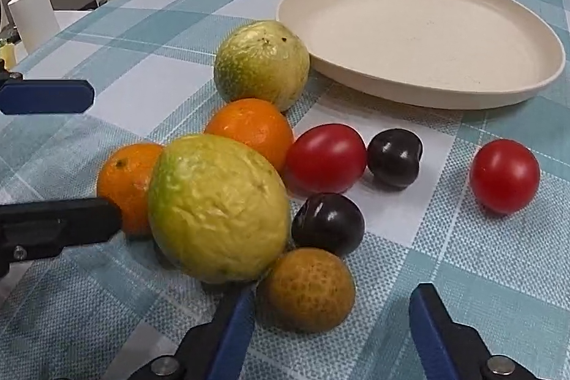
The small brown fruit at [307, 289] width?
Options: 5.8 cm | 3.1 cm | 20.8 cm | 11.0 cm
3.1 cm
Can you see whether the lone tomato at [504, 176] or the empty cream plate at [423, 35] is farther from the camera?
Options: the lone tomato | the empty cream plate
the empty cream plate
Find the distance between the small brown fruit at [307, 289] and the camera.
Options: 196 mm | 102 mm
102 mm
